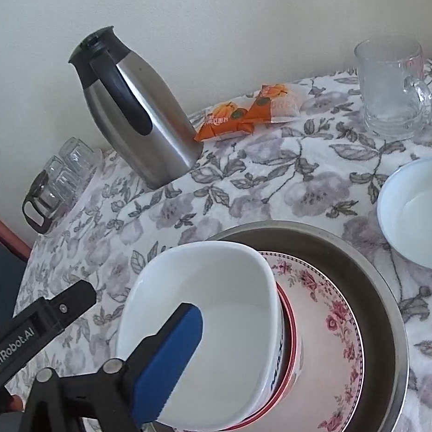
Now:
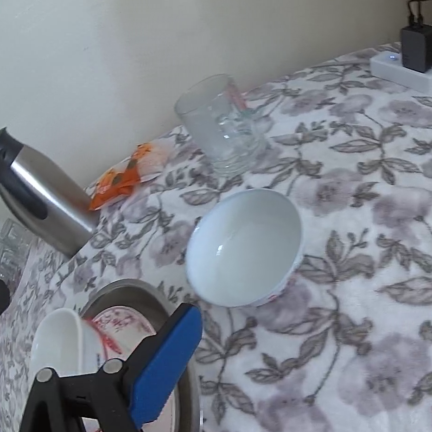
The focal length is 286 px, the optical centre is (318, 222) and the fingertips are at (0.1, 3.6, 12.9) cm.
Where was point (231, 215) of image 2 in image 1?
[420, 177]
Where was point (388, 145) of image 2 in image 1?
out of view
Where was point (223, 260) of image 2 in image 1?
[409, 220]
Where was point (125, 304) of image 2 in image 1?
[278, 250]
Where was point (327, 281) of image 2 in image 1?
out of view
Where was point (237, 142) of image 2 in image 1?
[402, 108]
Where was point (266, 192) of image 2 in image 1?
out of view
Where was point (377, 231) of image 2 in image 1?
out of view
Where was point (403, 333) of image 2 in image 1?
out of view
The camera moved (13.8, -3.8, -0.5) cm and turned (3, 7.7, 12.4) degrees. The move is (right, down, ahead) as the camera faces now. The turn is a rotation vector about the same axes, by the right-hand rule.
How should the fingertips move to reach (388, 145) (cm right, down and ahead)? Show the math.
Match in image 1: out of view, so can't triangulate
Estimated depth ≈ 32.7 cm
Right of the camera ≈ 8.5 cm
Down from the camera ≈ -9.2 cm
From the fingertips = (right, down, depth) − fingertips = (8.5, -9.2, 32.7) − (0.1, 3.6, 12.9) = (8.4, -12.8, 19.8) cm
Between the fingers? no
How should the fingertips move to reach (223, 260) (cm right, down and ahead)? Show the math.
Match in image 1: (409, 220)
Lens distortion: small
Without the rotation = (409, 220) rotated by (-3, -7.7, -12.4) degrees = (368, 220)
Disparity in x = 368 − 223 = 145 px
Pixels from centre = 368 − 318 = 50 px
Depth = (focal length × move right − pixels from centre × move ahead) ÷ disparity = (286 × 13.8 − 50 × (-0.5)) ÷ 145 = (3946.8 − (-25)) ÷ 145 = 3971.8 ÷ 145 = 27.4 cm
Right of the camera ≈ -9.5 cm
Down from the camera ≈ 3.9 cm
From the fingertips = (right, down, depth) − fingertips = (-9.5, 3.9, 27.4) − (0.1, 3.6, 12.9) = (-9.6, 0.3, 14.5) cm
Between the fingers? no
